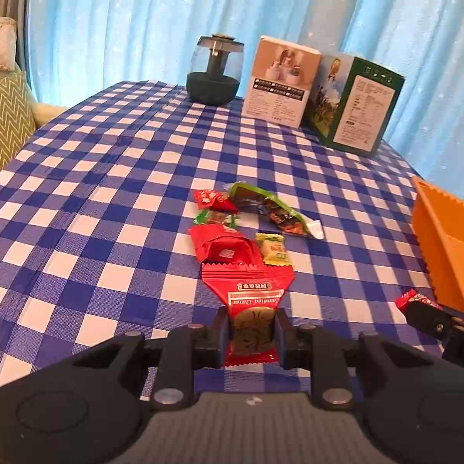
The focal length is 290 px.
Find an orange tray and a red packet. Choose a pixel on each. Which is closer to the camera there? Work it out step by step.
Orange tray: pixel (463, 244), depth ≈ 41.7 cm
Red packet: pixel (251, 291), depth ≈ 14.4 cm
Compare the depths: 14.4 < 41.7
Closer to the camera: red packet
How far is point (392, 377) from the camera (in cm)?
6.3
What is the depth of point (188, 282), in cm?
24.0
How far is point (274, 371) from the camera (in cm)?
19.7
